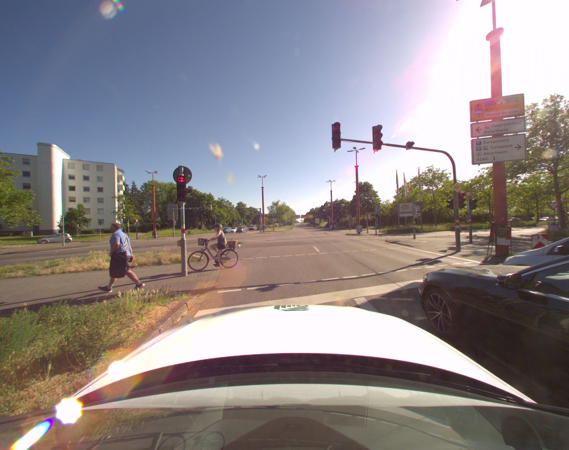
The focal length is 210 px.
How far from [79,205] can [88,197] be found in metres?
11.9

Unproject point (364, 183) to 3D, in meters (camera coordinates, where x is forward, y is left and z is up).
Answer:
(66.60, -23.77, 12.49)

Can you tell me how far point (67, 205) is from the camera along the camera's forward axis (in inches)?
2058

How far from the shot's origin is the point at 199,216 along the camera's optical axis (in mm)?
69603

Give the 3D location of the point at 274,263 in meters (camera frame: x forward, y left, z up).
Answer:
(8.91, 0.56, -1.65)

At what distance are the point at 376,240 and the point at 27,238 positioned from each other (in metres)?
62.4

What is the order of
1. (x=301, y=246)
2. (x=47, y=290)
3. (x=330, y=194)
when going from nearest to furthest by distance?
(x=47, y=290) → (x=301, y=246) → (x=330, y=194)

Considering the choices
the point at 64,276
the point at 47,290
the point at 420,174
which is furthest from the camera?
the point at 420,174

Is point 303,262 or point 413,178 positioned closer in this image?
point 303,262

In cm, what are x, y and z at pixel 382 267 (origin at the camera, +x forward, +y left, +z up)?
(756, -336, -152)

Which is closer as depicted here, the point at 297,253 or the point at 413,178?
the point at 297,253

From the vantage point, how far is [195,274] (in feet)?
23.0

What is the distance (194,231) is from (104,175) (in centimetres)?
2623

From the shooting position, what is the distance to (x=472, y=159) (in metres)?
9.75

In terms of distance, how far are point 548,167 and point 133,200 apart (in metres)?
101

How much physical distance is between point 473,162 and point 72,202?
75.5m

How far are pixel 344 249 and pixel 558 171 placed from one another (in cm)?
3321

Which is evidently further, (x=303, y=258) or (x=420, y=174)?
(x=420, y=174)

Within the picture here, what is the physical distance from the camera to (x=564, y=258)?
1.71 metres

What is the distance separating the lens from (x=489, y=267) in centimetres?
270

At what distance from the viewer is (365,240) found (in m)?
18.9

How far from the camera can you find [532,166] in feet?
73.1

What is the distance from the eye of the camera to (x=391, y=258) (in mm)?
9632
